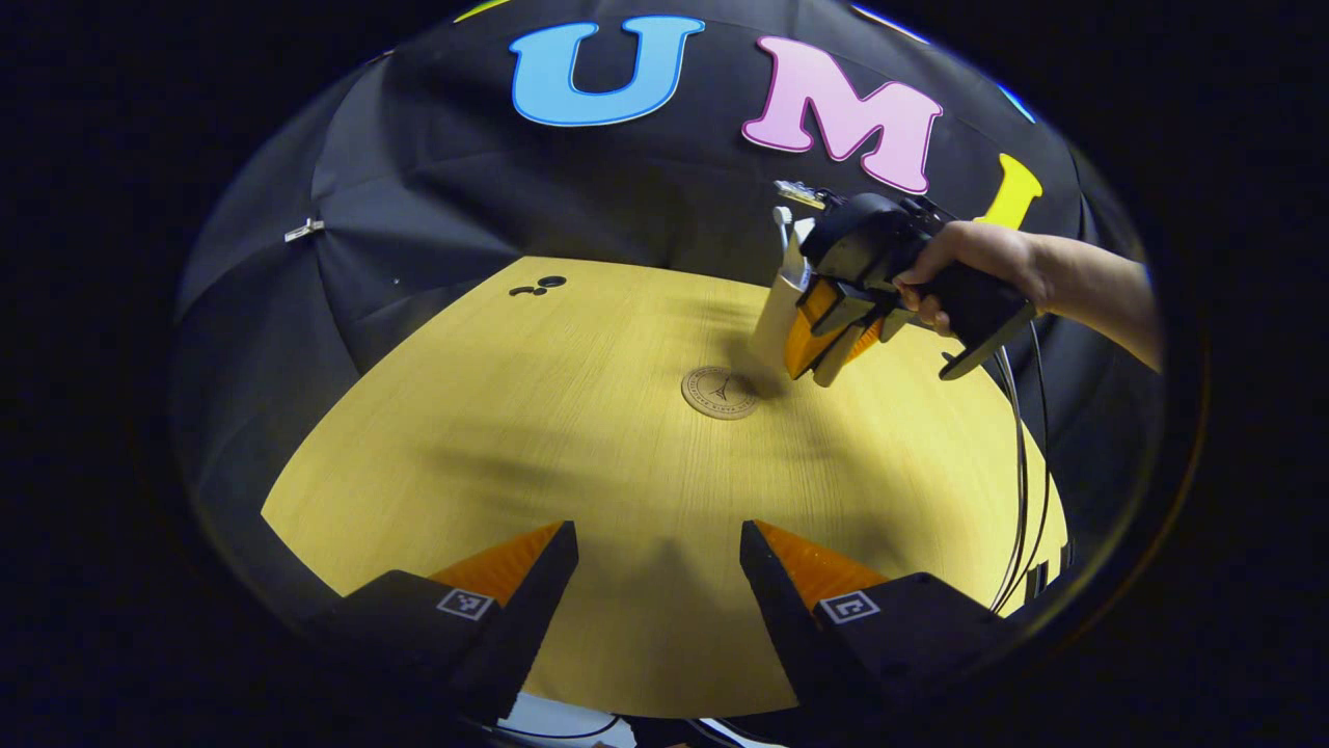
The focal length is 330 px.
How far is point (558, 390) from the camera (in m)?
0.335
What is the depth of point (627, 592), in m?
0.184
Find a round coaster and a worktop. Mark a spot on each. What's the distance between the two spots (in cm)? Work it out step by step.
Round coaster: at (721, 392), depth: about 36.4 cm
Worktop: at (540, 416), depth: about 30.3 cm
Gap across the image: about 18.4 cm
Depth gap = 36.4 - 30.3 = 6.1 cm
Distance = sqrt(gap across the image^2 + depth gap^2) = sqrt(18.4^2 + 6.1^2) = 19.4 cm
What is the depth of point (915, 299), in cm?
19.0
